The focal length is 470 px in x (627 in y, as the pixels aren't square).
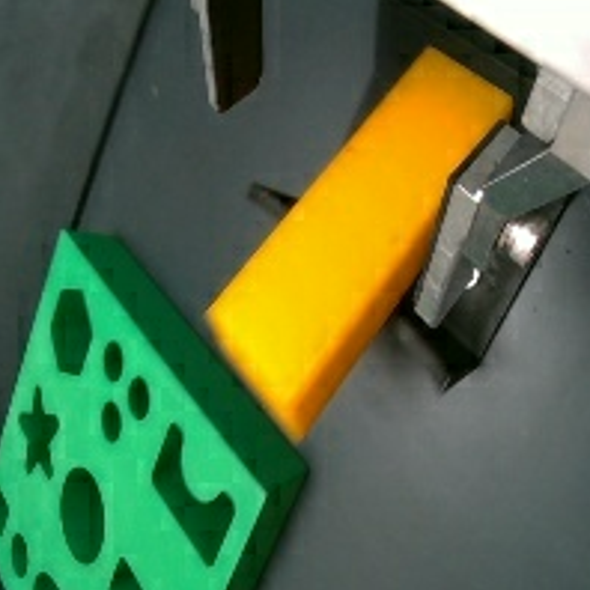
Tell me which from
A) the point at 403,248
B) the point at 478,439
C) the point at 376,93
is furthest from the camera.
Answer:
the point at 376,93

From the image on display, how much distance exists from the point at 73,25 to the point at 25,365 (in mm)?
213

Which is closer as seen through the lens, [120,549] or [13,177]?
[120,549]

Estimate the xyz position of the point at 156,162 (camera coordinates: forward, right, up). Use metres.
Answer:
(0.380, -0.114, 0.082)

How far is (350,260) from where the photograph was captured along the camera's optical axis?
19.2 cm

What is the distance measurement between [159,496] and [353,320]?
7.42 inches

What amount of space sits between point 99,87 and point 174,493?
25.9 centimetres

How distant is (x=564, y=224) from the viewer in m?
0.233

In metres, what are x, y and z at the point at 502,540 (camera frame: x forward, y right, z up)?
(0.249, 0.109, -0.097)

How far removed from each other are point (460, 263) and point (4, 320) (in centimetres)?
45.5

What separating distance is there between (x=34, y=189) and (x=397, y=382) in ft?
1.111

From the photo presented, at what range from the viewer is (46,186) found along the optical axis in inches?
16.17

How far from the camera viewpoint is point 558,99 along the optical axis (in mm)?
96

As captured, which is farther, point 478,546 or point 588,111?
point 478,546

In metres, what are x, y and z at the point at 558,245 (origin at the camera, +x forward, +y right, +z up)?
(0.235, 0.134, 0.019)

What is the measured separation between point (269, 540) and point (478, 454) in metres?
0.137

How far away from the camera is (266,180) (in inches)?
12.80

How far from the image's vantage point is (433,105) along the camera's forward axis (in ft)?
0.717

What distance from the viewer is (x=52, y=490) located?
365mm

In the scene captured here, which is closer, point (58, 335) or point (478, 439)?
point (478, 439)

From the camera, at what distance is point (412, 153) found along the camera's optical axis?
210 millimetres

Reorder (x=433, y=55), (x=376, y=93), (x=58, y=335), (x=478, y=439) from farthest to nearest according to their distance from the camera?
1. (x=58, y=335)
2. (x=376, y=93)
3. (x=478, y=439)
4. (x=433, y=55)

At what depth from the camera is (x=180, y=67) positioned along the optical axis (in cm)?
36.7
